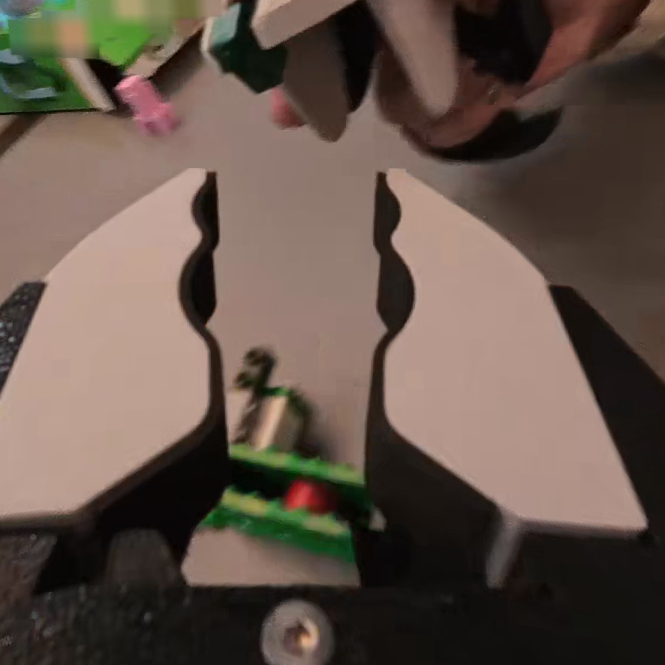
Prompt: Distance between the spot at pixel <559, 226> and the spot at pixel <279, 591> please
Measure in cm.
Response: 20.8 centimetres.

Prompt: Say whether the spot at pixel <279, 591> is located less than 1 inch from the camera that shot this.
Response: No.

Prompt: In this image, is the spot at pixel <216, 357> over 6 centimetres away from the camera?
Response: Yes.

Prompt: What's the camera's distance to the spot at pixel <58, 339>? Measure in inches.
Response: 3.2 inches.

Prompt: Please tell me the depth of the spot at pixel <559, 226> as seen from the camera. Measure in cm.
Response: 23.4 centimetres.

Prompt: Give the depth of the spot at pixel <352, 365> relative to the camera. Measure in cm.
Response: 23.1 centimetres.

